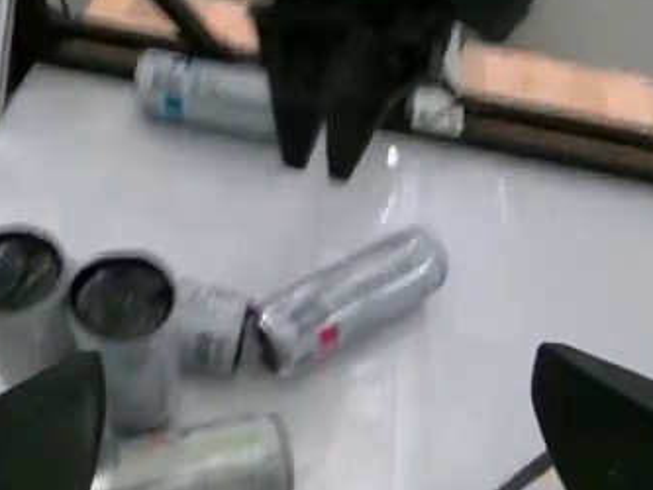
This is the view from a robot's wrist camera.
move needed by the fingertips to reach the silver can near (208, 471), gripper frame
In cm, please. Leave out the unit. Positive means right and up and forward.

-4.1, -18.4, 21.7

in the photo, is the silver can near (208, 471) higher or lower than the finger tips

lower

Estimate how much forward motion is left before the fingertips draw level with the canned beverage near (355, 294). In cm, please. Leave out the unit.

33.5

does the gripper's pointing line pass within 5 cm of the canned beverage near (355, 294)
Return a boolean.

false

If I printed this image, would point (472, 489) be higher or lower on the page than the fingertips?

lower

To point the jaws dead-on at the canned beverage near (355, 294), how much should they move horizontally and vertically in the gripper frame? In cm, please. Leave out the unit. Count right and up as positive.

5.9, -11.9

